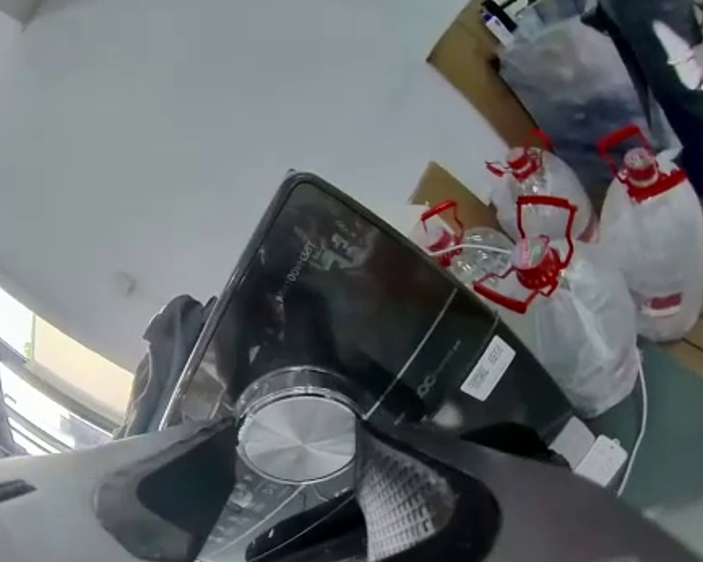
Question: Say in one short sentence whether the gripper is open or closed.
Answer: The gripper looks open, with its two jaws apart.

Question: What is the distance between the camera and the spot at column 218, row 252 (centimetres)? A rough figure will do. Reply in plain English.
Answer: The spot at column 218, row 252 has a depth from the camera of 74cm.

Question: Which is nearer in depth, the spot at column 242, row 200 or the spot at column 486, row 184? Reply in plain English.
Answer: From the camera's viewpoint, the closer of the spot at column 242, row 200 and the spot at column 486, row 184 is the spot at column 242, row 200.

Question: Estimate how far from the lens the spot at column 422, row 424 is. In centimetres, please. A rough figure will do. Reply in plain English.
Answer: From the viewpoint of this photo, the spot at column 422, row 424 is 14cm away.

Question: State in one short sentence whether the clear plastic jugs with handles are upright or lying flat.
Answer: The jugs appear to be standing upright.

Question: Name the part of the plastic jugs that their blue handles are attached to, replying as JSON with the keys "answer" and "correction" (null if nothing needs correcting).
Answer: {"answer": "the necks, near the caps", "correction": "The handles are red, not blue."}

Question: Would you say the round silver dial near column 299, row 429 lies more than 7cm from where the camera is? Write 1 for yes and 0 for no.
Answer: 1

